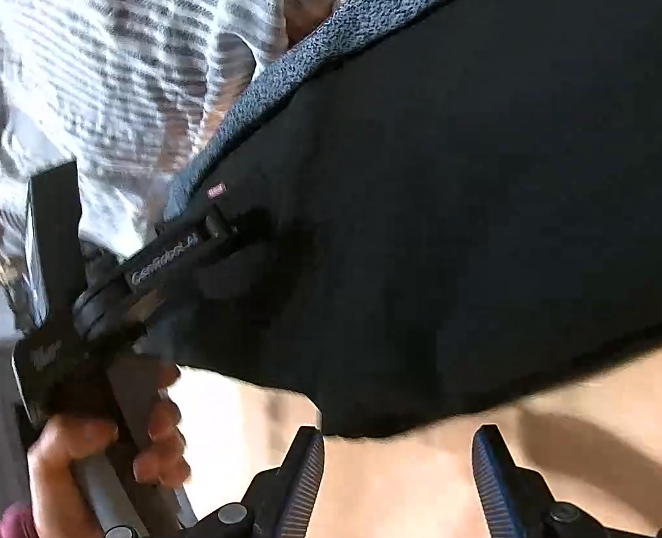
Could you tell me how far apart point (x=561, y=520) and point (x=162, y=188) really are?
0.444 m
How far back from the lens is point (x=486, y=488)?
0.086 m
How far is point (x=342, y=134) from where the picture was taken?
0.174 m
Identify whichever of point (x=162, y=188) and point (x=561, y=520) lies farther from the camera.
point (x=162, y=188)
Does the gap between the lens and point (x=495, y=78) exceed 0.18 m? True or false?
false
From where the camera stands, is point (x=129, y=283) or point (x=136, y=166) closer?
point (x=129, y=283)
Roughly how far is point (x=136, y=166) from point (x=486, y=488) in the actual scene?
0.401 m
